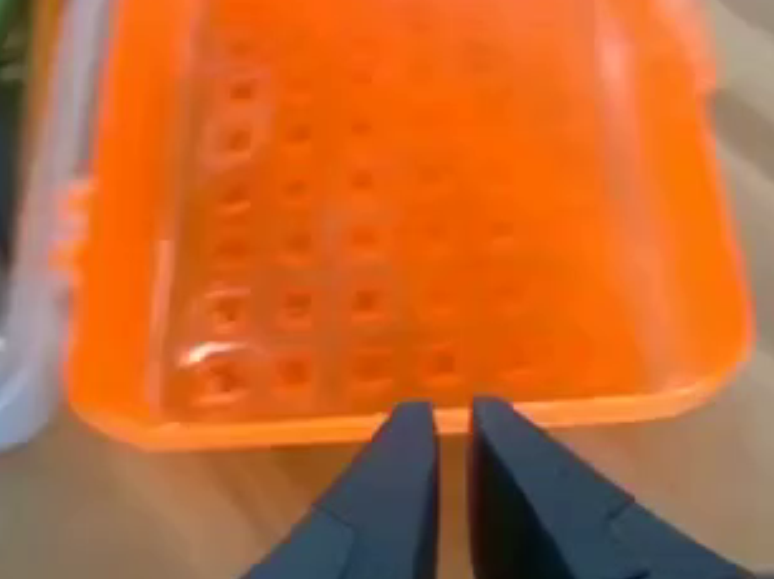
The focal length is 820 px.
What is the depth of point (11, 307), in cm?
16.5
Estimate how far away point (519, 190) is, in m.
0.21
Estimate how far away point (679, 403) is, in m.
0.16
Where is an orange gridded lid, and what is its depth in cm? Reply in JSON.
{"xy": [411, 216], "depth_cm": 21.0}
